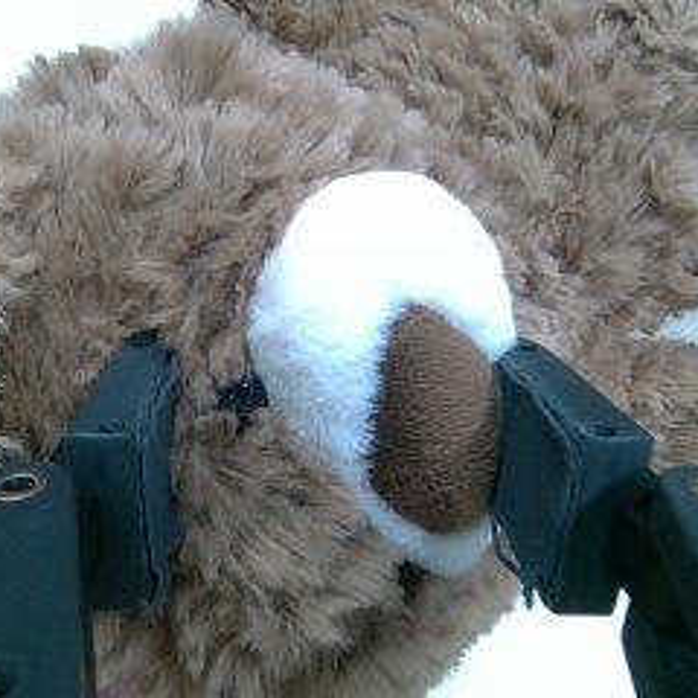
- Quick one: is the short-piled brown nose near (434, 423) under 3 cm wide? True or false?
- true
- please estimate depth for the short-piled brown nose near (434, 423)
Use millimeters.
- 92 mm
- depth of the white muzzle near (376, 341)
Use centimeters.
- 9.4 cm
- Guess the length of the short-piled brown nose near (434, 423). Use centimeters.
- 3.1 cm
